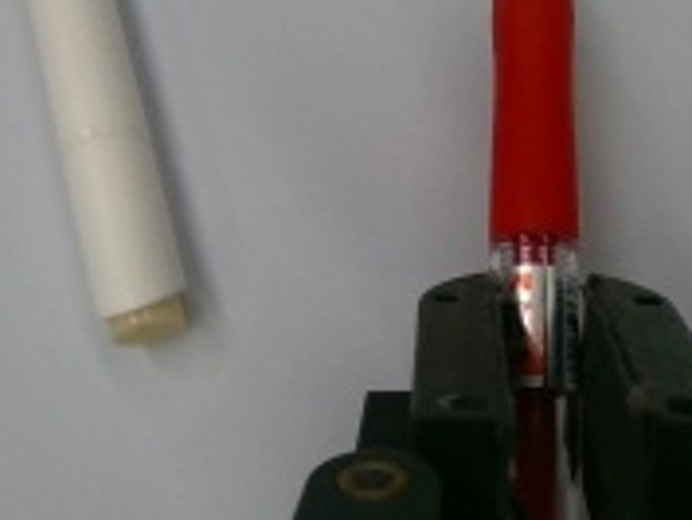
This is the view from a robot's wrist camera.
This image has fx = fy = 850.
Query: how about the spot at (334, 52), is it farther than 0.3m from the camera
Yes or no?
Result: no
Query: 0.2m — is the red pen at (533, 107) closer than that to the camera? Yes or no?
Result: yes
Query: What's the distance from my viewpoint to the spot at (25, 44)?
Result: 0.145m
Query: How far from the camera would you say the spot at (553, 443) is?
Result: 0.088m
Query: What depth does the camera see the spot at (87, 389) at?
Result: 0.127m
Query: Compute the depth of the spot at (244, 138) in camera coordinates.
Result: 0.134m
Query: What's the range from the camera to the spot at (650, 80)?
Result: 0.128m
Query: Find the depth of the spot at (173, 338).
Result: 0.127m
